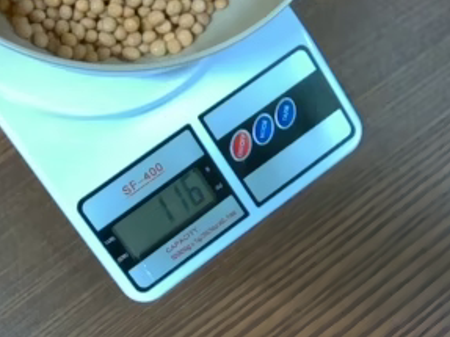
So the gripper opens to 1 cm. Is the display at 185,198 too wide for it?

Yes.

Could you work out how the white scale at 165,173 must move to reach the display at 185,198, in terms of the camera's left/right, up/down and forward/back? Answer in centimeters.

Right 1.0 cm / down 1.2 cm / forward 0.4 cm.

